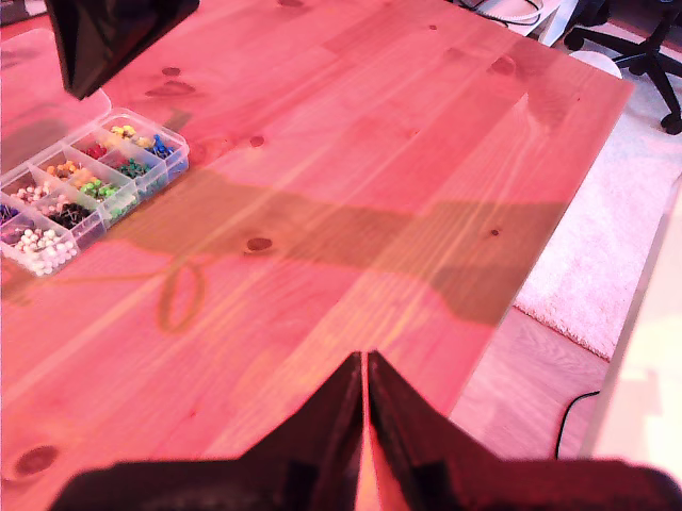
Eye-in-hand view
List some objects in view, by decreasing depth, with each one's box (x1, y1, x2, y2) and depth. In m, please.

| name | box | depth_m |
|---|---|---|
| black office chair | [565, 0, 682, 135] | 1.904 |
| white rug | [515, 70, 682, 360] | 1.246 |
| clear plastic compartment box | [0, 29, 189, 276] | 0.310 |

